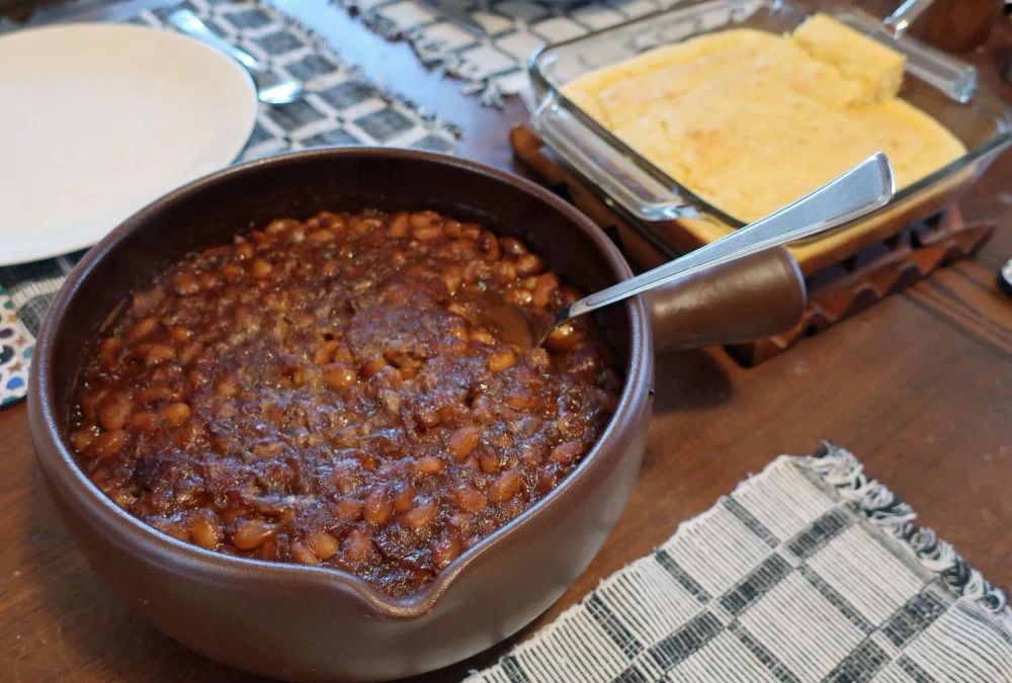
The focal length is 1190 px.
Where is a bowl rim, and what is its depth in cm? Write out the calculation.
Position in the image: (297, 572)
Opposite edges: (33, 435), (651, 369)
Apparent size = sqrt((651 - 33)^2 + (435 - 369)^2) = 622 px
Physical size ≈ 21.6 cm
Distance from the camera = focal length * physical size / apparent size = 1190 * 21.6 / 622 = 41.3 cm
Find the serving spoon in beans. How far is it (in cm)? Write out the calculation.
Position in the image: (726, 249)
Opposite edges: (498, 331), (893, 179)
Apparent size = sqrt((893 - 498)^2 + (331 - 179)^2) = 423 px
Physical size ≈ 16.3 cm
Distance from the camera = focal length * physical size / apparent size = 1190 * 16.3 / 423 = 45.9 cm
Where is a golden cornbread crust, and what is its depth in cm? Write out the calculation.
Position in the image: (767, 111)
Opposite edges: (564, 90), (964, 148)
Apparent size = sqrt((964 - 564)^2 + (148 - 90)^2) = 404 px
Physical size ≈ 22.6 cm
Distance from the camera = focal length * physical size / apparent size = 1190 * 22.6 / 404 = 66.6 cm
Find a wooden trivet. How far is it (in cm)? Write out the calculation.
Position in the image: (822, 284)
Opposite edges: (514, 151), (972, 252)
Apparent size = sqrt((972 - 514)^2 + (252 - 151)^2) = 469 px
Physical size ≈ 24.1 cm
Distance from the camera = focal length * physical size / apparent size = 1190 * 24.1 / 469 = 61.1 cm
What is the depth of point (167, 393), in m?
0.477
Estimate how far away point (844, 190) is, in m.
0.450
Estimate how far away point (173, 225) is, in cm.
50.9
